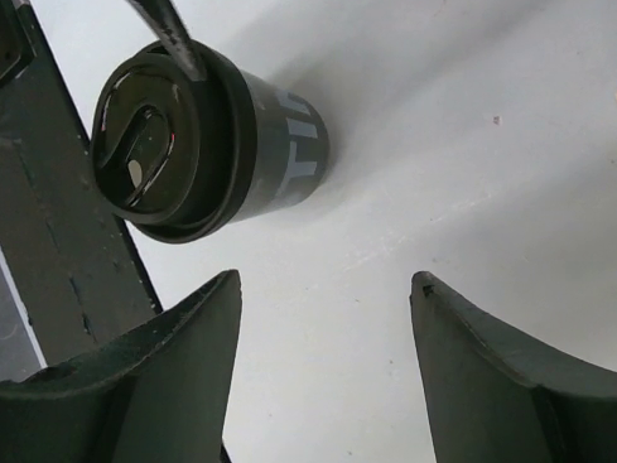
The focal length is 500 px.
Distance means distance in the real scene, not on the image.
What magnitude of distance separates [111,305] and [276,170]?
0.209 meters

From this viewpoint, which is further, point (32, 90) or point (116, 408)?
point (32, 90)

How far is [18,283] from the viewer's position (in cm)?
40.2

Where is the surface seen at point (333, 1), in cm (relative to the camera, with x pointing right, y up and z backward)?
(1.5, 13.2, -28.1)

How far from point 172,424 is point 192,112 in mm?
126

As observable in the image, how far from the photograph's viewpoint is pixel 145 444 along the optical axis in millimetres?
75

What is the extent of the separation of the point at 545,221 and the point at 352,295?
11.3cm

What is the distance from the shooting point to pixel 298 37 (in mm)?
291

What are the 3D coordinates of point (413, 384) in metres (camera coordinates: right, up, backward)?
(0.060, -0.086, -0.278)

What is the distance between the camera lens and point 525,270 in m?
0.249

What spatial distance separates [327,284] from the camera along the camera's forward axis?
296 mm

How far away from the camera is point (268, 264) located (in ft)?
1.022

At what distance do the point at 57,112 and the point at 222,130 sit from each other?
24.3cm

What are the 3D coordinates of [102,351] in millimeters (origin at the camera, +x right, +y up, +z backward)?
(-37, -22, -90)

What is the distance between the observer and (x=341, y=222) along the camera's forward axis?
0.948 feet

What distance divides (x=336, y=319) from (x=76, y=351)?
21.4 cm

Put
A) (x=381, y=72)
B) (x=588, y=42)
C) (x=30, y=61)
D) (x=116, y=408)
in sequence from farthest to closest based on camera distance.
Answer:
(x=30, y=61) > (x=381, y=72) > (x=588, y=42) > (x=116, y=408)

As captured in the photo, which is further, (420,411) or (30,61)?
(30,61)

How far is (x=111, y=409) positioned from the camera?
63 millimetres

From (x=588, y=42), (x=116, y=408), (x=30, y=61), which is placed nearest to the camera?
(x=116, y=408)

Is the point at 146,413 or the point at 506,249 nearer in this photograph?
the point at 146,413

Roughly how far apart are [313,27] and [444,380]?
9.34 inches

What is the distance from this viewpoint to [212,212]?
0.202 metres
